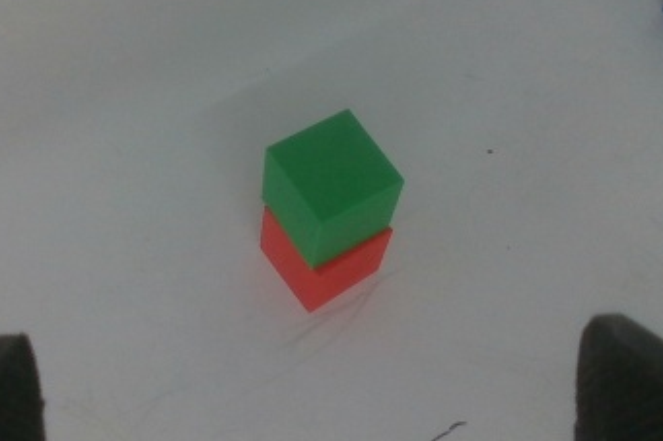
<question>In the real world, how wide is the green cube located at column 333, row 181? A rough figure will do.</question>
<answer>6 cm</answer>
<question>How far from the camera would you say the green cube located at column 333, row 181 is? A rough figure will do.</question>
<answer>42 cm</answer>
